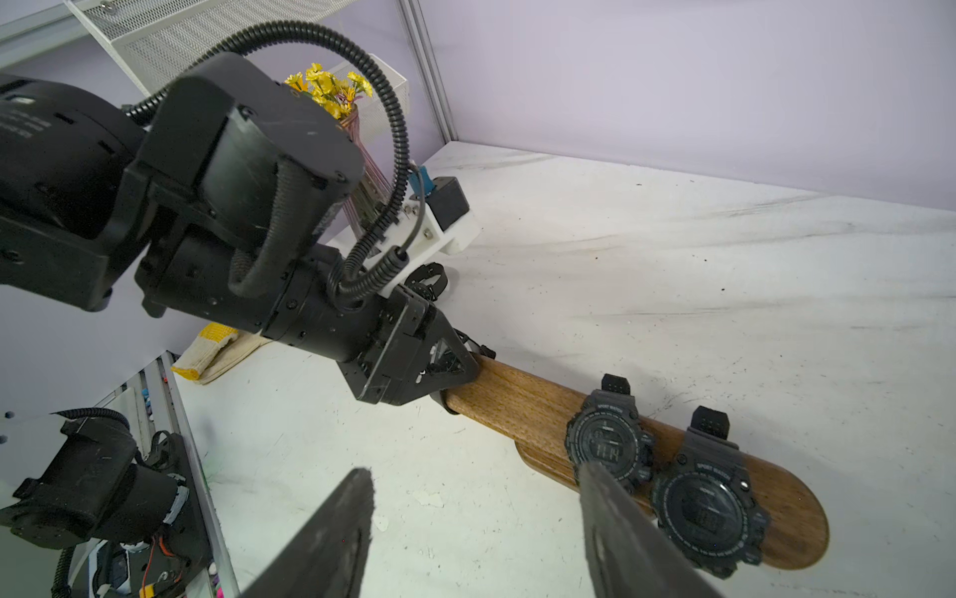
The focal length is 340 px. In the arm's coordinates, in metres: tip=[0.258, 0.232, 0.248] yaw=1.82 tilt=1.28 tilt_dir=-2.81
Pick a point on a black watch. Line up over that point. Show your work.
Black watch: at (712, 518)
Spot straight below the gripper: (555, 595)
Gap right in the image ~ 0.097 m
Gap up in the image ~ 0.020 m
Image right, in the arm's axes = (cos(yaw), sin(yaw)) = (cos(1.82), sin(1.82)) = (-0.247, 0.969)
Image up, in the arm's axes = (-sin(yaw), cos(yaw)) = (-0.969, -0.247)
Move = gap right * image right + gap up * image up = 0.097 * (-0.247, 0.969) + 0.020 * (-0.969, -0.247) = (-0.043, 0.089) m
New position = tip + move = (0.258, 0.232) + (-0.043, 0.089) = (0.215, 0.321) m
Length of the move = sqrt((-0.043)**2 + 0.089**2) = 0.099 m
Lined up already (within 0.02 m)? 0.099 >= 0.02, so no
